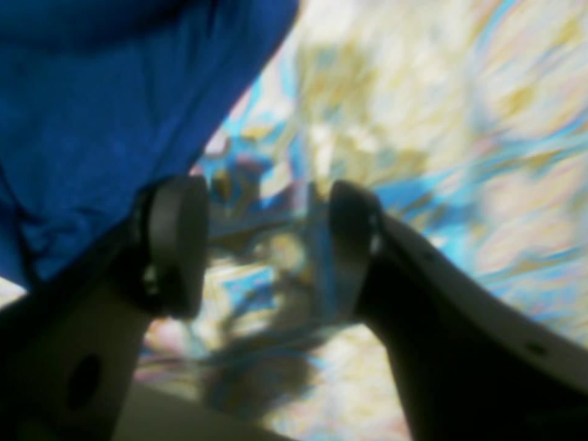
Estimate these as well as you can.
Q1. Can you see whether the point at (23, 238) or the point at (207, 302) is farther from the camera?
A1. point at (207, 302)

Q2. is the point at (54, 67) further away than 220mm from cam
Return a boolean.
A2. false

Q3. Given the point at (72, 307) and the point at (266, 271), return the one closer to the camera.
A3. point at (72, 307)

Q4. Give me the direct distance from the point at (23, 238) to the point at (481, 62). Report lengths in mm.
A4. 249

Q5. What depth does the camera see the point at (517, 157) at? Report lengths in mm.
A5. 204

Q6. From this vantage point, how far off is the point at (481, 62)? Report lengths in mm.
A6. 182

